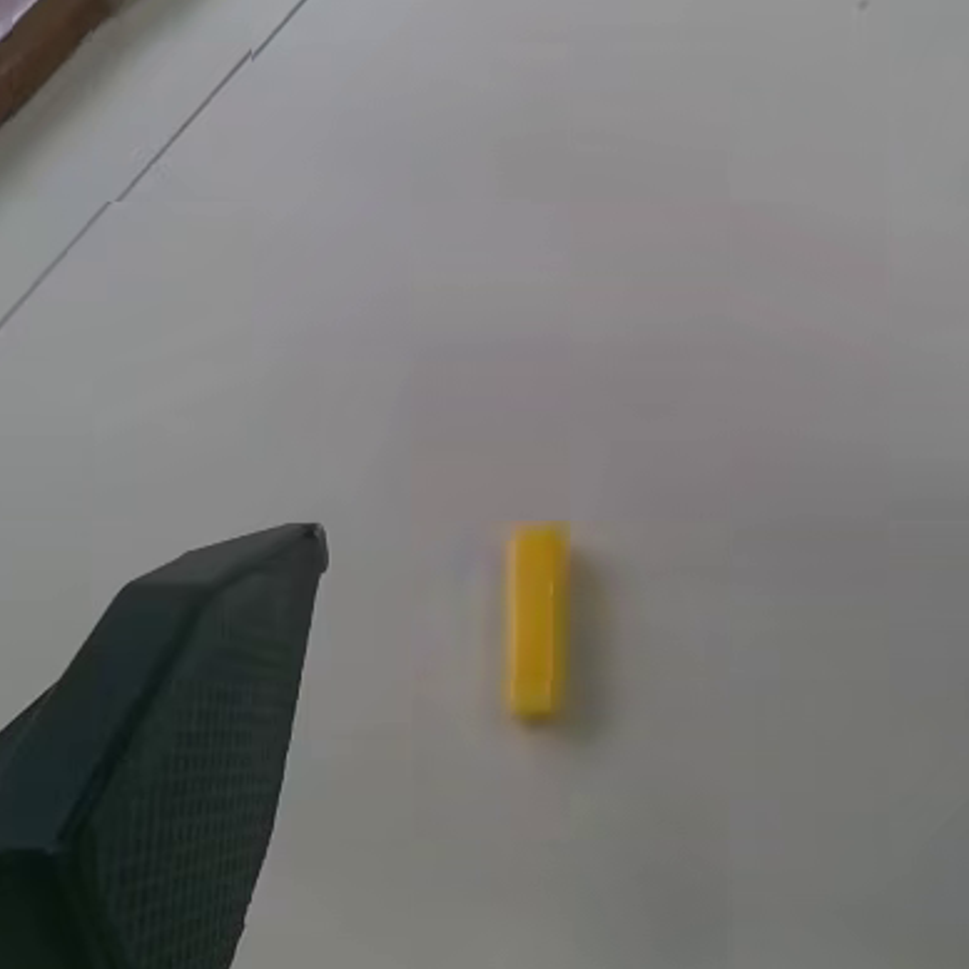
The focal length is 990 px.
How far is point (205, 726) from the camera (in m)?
0.071
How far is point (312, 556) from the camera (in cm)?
9.9
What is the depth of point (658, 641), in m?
0.176
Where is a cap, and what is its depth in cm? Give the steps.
Location: (539, 616)
Opposite edges: (536, 524), (536, 721)
Apparent size = 721 - 524 = 197 px
Real size ≈ 3.5 cm
Distance from the camera = focal length × real size / apparent size = 990 × 3.5 / 197 = 17.6 cm
